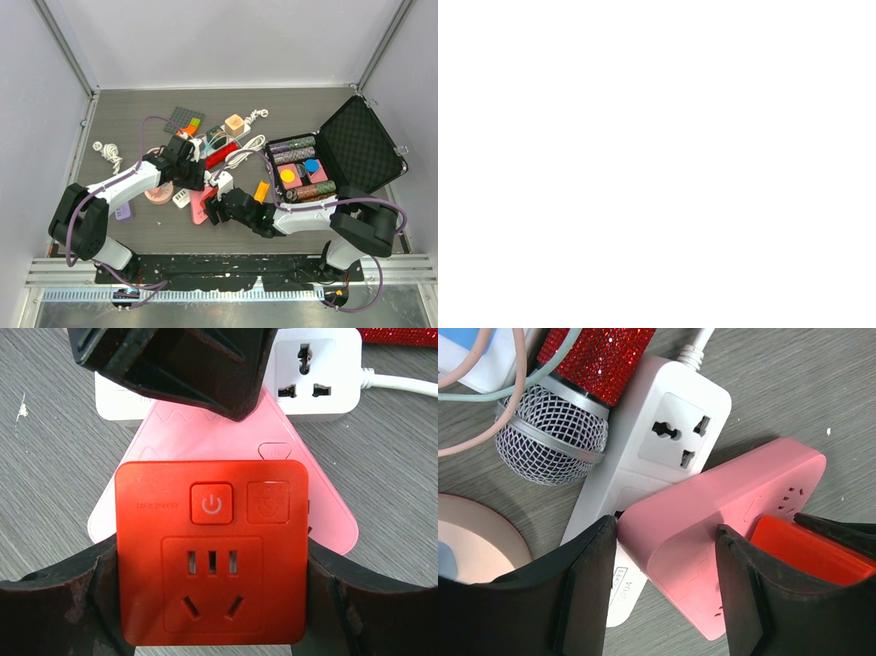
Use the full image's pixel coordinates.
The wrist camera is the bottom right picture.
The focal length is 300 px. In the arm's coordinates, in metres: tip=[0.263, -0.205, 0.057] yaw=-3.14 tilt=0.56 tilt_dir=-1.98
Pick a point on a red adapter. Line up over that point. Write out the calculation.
Red adapter: pixel (810, 549)
Spot straight below the gripper: (665, 529)
Error right in the image ≈ 0.064 m
Error up in the image ≈ -0.006 m
Image right, in the arm's axes = (cos(yaw), sin(yaw)) = (cos(-3.14), sin(-3.14)) = (-1.000, -0.002)
Image up, in the arm's axes = (-sin(yaw), cos(yaw)) = (0.002, -1.000)
Move = error right × image right + error up × image up = 0.064 × (-1.000, -0.002) + (-0.006) × (0.002, -1.000) = (-0.064, 0.006) m
New position = tip + move = (0.263, -0.205) + (-0.064, 0.006) = (0.199, -0.199) m
Distance to move = √((-0.064)² + 0.006²) = 0.064 m
Lined up already (within 0.02 m)? 0.064 ≥ 0.02, so no
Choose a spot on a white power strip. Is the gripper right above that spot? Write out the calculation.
White power strip: pixel (656, 458)
Spot straight below the gripper: (665, 529)
Error right in the image ≈ -0.002 m
Error up in the image ≈ 0.033 m
Image right, in the arm's axes = (cos(yaw), sin(yaw)) = (cos(-3.14), sin(-3.14)) = (-1.000, -0.002)
Image up, in the arm's axes = (-sin(yaw), cos(yaw)) = (0.002, -1.000)
Move = error right × image right + error up × image up = -0.002 × (-1.000, -0.002) + 0.033 × (0.002, -1.000) = (0.002, -0.033) m
New position = tip + move = (0.263, -0.205) + (0.002, -0.033) = (0.265, -0.238) m
Distance to move = √(0.002² + (-0.033)²) = 0.033 m
Lined up (within 0.02 m)? 0.033 ≥ 0.02, so no
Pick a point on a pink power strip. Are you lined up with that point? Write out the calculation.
Pink power strip: pixel (717, 513)
Spot straight below the gripper: (665, 529)
Error right in the image ≈ 0.024 m
Error up in the image ≈ 0.010 m
Image right, in the arm's axes = (cos(yaw), sin(yaw)) = (cos(-3.14), sin(-3.14)) = (-1.000, -0.002)
Image up, in the arm's axes = (-sin(yaw), cos(yaw)) = (0.002, -1.000)
Move = error right × image right + error up × image up = 0.024 × (-1.000, -0.002) + 0.010 × (0.002, -1.000) = (-0.024, -0.010) m
New position = tip + move = (0.263, -0.205) + (-0.024, -0.010) = (0.239, -0.215) m
Distance to move = √((-0.024)² + (-0.010)²) = 0.026 m
Lined up (within 0.02 m)? 0.026 ≥ 0.02, so no
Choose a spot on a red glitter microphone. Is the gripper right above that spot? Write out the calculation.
Red glitter microphone: pixel (561, 431)
Spot straight below the gripper: (665, 529)
Error right in the image ≈ -0.045 m
Error up in the image ≈ 0.049 m
Image right, in the arm's axes = (cos(yaw), sin(yaw)) = (cos(-3.14), sin(-3.14)) = (-1.000, -0.002)
Image up, in the arm's axes = (-sin(yaw), cos(yaw)) = (0.002, -1.000)
Move = error right × image right + error up × image up = -0.045 × (-1.000, -0.002) + 0.049 × (0.002, -1.000) = (0.045, -0.049) m
New position = tip + move = (0.263, -0.205) + (0.045, -0.049) = (0.308, -0.254) m
Distance to move = √(0.045² + (-0.049)²) = 0.067 m
Lined up (within 0.02 m)? 0.067 ≥ 0.02, so no
